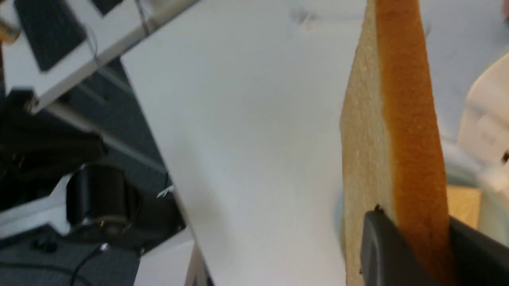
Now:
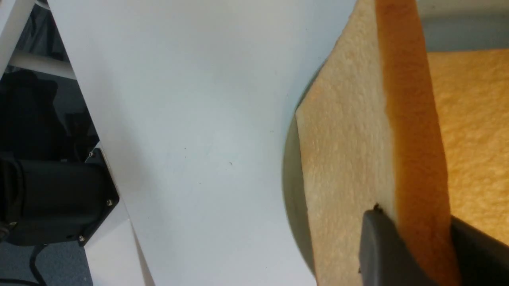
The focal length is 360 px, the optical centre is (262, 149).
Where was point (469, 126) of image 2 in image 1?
hidden
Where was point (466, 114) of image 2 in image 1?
hidden
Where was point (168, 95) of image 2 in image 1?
[243, 171]
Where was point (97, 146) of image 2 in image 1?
[169, 188]
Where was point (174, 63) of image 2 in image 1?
[252, 153]
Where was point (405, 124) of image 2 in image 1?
moved
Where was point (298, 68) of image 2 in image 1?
[341, 176]
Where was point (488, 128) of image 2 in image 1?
hidden
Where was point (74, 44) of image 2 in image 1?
[158, 117]
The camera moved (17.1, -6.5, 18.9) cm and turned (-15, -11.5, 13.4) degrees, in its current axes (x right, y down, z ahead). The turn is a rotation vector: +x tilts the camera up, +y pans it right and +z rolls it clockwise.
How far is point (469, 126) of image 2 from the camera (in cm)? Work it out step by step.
Match in image 1: hidden, so can't triangulate
Depth by eye ~ 18.5 cm
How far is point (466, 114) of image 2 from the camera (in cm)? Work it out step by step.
Match in image 1: hidden, so can't triangulate
Depth by eye ~ 18.6 cm
